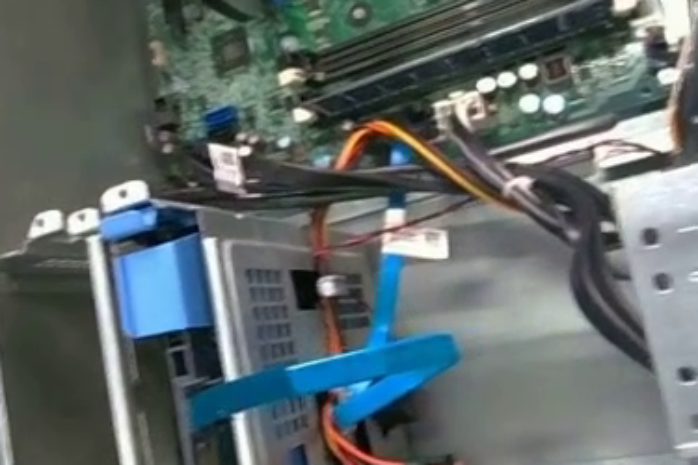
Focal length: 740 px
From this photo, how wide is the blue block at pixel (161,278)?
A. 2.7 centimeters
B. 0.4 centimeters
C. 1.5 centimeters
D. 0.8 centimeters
A
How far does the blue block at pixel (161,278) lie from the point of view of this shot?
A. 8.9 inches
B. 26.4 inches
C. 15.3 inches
A
